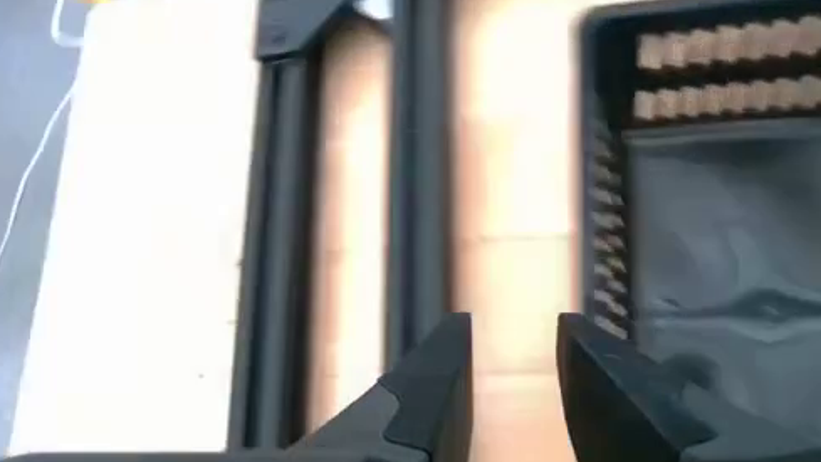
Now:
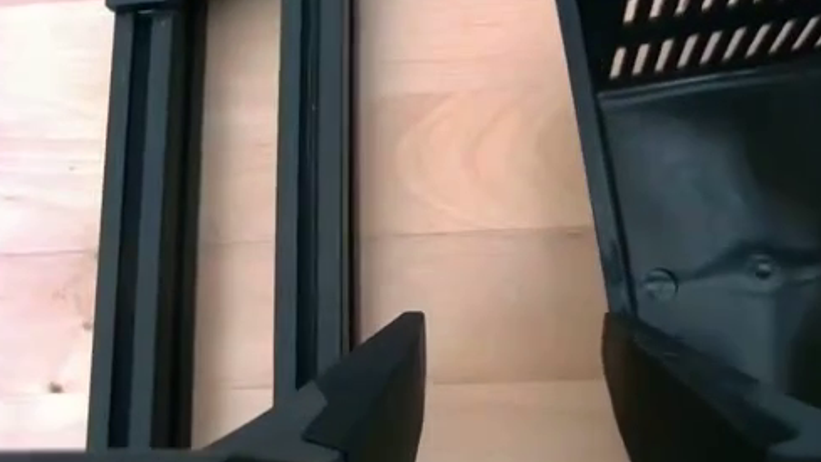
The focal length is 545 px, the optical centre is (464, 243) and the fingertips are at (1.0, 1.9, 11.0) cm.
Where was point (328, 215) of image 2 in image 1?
[427, 221]
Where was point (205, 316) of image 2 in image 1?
[325, 317]
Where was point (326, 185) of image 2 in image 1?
[427, 195]
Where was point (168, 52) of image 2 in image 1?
[299, 93]
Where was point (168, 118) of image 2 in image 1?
[299, 145]
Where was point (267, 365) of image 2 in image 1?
[375, 361]
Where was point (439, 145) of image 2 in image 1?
[524, 160]
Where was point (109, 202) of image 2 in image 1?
[251, 222]
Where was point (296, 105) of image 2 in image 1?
[399, 136]
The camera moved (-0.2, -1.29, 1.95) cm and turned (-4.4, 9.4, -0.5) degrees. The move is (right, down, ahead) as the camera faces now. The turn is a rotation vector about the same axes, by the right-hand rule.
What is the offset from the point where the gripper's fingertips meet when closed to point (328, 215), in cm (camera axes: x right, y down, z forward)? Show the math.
Match in image 1: (427, 221)
Lens distortion: small
Corrected for the turn = (427, 221) rotated by (4.4, -9.4, 0.5) degrees = (335, 177)
Parallax in y = 177 - 215 = -38 px
Pixels from centre = 177 - 243 = -66 px
Depth = (focal length · move down - pixels from centre · move ahead) / parallax = (545 · (-1.29) - (-66) · 1.95) / (-38) = (-703.05 - (-128.7)) / (-38) = -574.35 / (-38) = 15.1 cm
Right of the camera = (x - centre x) · depth / focal length = (328 - 464) · 15.1 / 545 = -3.8 cm
Down from the camera = (y - centre y) · depth / focal length = (215 - 243) · 15.1 / 545 = -0.8 cm
Offset = (right, down, depth) - fingertips = (-3.8, -0.8, 15.1) - (1.0, 1.9, 11.0) = (-4.8, -2.7, 4.1) cm
If I closed now, would that point be between the fingertips? no
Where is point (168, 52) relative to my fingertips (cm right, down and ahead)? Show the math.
Match in image 1: (299, 93)
Lens distortion: small, but the point shifts too little to triangulate reliably
Depth ≈ 16.6 cm
Right of the camera = (x - centre x) · depth / focal length = (168 - 464) · 16.6 / 545 = -9.0 cm
Down from the camera = (y - centre y) · depth / focal length = (52 - 243) · 16.6 / 545 = -5.8 cm
Offset = (right, down, depth) - fingertips = (-9.0, -5.8, 16.6) - (1.0, 1.9, 11.0) = (-10.0, -7.7, 5.6) cm
If I closed now, would that point be between the fingertips? no
